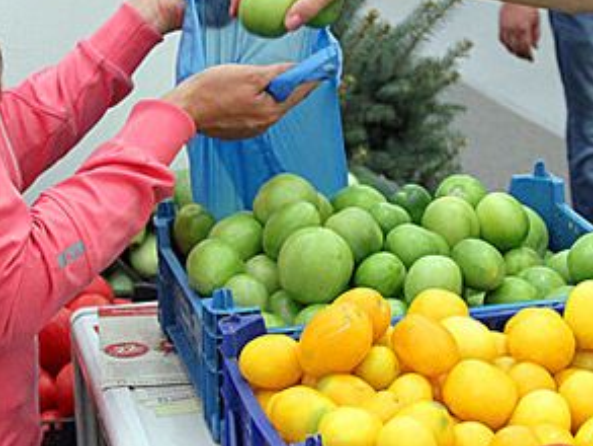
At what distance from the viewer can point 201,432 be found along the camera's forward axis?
1878 mm

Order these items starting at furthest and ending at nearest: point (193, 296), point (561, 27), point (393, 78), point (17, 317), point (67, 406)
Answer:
point (561, 27) → point (393, 78) → point (67, 406) → point (193, 296) → point (17, 317)

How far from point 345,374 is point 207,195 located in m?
0.62

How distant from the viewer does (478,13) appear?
331 inches

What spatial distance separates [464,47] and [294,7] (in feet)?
6.49

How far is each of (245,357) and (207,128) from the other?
35cm

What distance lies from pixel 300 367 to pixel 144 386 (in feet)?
1.47

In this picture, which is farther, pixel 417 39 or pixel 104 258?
pixel 417 39

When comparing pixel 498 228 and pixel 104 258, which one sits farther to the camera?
pixel 498 228

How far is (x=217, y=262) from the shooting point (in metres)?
1.88

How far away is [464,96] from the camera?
27.4 feet

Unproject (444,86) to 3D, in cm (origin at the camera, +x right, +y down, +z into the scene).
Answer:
(35, -32, 373)

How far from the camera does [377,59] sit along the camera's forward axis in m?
3.63

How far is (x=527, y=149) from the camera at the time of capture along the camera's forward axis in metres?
7.07

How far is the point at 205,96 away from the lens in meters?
1.85

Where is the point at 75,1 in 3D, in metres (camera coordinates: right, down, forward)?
(-0.47, -0.47, 3.38)

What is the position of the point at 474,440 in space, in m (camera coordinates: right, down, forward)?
(0.17, 0.21, 1.53)

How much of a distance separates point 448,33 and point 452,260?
23.7 feet

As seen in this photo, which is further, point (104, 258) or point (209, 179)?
point (209, 179)

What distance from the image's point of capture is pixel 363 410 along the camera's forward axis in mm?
1525

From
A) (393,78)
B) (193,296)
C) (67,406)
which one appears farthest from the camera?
(393,78)

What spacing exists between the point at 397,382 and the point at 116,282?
1.47 metres

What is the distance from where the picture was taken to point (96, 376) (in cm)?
209
